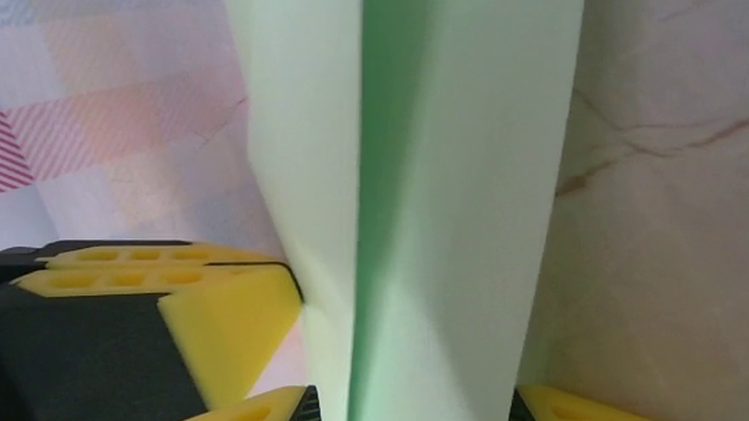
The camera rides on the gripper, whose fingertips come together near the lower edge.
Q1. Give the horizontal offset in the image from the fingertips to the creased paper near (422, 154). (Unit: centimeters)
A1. right: 0.2

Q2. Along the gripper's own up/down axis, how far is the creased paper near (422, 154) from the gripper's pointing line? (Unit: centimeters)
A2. up: 4.1

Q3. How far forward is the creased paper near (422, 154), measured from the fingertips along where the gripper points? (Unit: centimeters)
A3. 1.6

